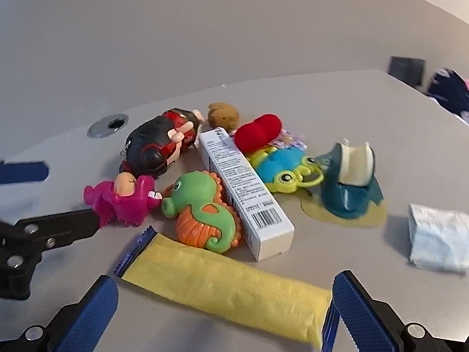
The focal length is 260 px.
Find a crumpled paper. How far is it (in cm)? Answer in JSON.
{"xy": [442, 241], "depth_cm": 15.4}
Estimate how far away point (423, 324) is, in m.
0.133
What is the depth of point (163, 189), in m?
0.241
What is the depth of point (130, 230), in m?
0.211
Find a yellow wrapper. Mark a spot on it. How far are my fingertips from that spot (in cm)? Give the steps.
Where the fingertips would meet: at (226, 275), depth ≈ 12.9 cm
Yellow wrapper: at (231, 291), depth ≈ 15.0 cm
Ahead = object depth − fingertip depth = 15.0 − 12.9 = 2.1 cm
Right of the fingertips ≈ 0.3 cm
Down from the fingertips ≈ 1.6 cm
Straight-line distance = √(ahead² + right² + down²) = √(2.1² + 0.3² + 1.6²) = 2.7 cm
